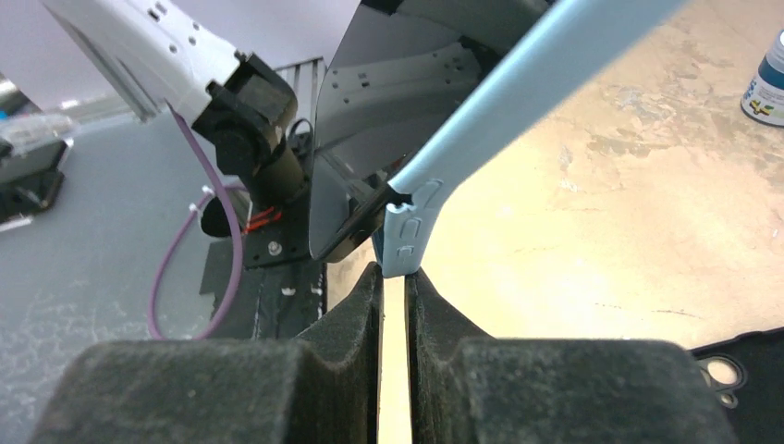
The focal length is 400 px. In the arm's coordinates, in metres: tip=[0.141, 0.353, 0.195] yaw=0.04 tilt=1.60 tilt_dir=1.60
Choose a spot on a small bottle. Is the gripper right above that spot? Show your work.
Small bottle: pixel (765, 79)
Going straight down, the gripper lands at: (449, 412)
Offset right in the image ≈ 0.321 m
Offset up in the image ≈ 0.258 m
Image right, in the arm's axes = (cos(yaw), sin(yaw)) = (cos(0.04), sin(0.04)) = (0.999, 0.040)
Image up, in the arm's axes = (-sin(yaw), cos(yaw)) = (-0.040, 0.999)
Move = offset right * image right + offset up * image up = 0.321 * (0.999, 0.040) + 0.258 * (-0.040, 0.999) = (0.310, 0.271) m
Target = tip + move = (0.141, 0.353) + (0.310, 0.271) = (0.451, 0.624) m
Length of the move = sqrt(0.310^2 + 0.271^2) = 0.412 m
Lined up (within 0.02 m)? 0.412 >= 0.02, so no
